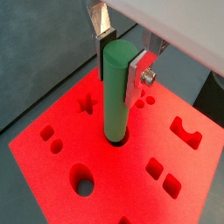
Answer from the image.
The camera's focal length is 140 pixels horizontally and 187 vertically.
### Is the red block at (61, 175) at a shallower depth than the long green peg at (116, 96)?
no

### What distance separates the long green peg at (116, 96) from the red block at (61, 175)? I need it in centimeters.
roughly 10.6 cm

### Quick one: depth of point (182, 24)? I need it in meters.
roughly 0.062 m

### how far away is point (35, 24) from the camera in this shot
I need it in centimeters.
roughly 29.1 cm

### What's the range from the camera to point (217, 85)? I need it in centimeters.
roughly 23.0 cm

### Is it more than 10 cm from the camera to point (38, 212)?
yes

